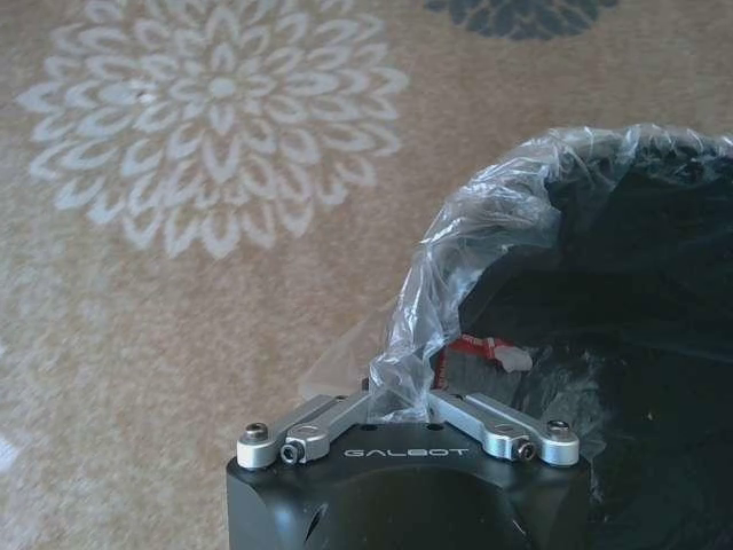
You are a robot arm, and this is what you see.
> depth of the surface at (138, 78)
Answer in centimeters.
Estimated at 54.5cm.
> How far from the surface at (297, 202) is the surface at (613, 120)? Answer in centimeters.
I get 41.8cm.
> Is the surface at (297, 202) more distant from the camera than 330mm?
yes
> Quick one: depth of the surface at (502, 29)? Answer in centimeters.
Looks like 61.2cm.
